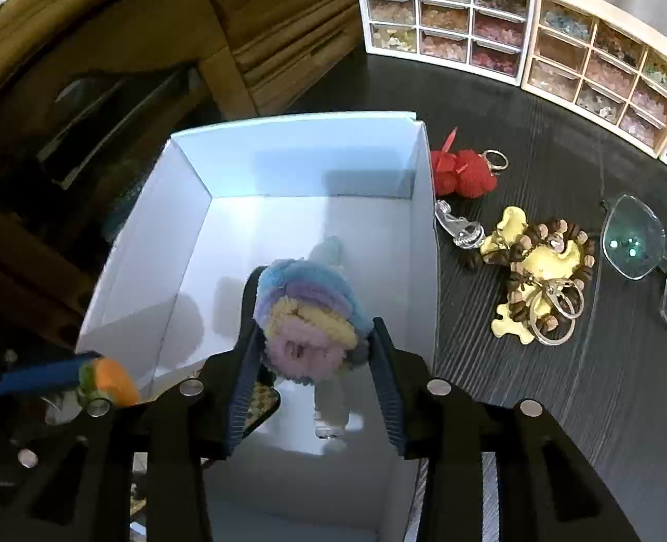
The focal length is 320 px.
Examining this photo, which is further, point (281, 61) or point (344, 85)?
point (281, 61)

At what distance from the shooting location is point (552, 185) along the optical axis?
19.5 centimetres

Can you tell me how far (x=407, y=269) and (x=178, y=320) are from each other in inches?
5.86

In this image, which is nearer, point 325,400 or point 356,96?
point 325,400

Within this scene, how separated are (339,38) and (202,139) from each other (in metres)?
0.424

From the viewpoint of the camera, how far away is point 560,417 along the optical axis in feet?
0.435

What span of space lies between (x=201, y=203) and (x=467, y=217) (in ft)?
0.618

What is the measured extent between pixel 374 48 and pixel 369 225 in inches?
9.49

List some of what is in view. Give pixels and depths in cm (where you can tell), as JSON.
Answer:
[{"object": "red charm", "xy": [464, 171], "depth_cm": 17.7}, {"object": "pastel pompom", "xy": [308, 322], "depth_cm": 10.0}, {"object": "white box", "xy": [422, 223]}]

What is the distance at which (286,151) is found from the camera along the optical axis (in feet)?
0.587

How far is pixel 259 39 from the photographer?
32.4 cm

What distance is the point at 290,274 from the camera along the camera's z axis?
0.107 metres

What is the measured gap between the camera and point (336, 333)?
101mm

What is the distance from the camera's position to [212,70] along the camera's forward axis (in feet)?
0.988

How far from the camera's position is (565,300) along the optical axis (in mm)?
147

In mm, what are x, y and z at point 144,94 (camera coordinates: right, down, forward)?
(-215, -199, 276)

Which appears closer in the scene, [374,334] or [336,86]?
[374,334]

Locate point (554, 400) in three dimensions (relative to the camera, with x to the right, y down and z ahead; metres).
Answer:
(0.125, 0.075, 0.137)
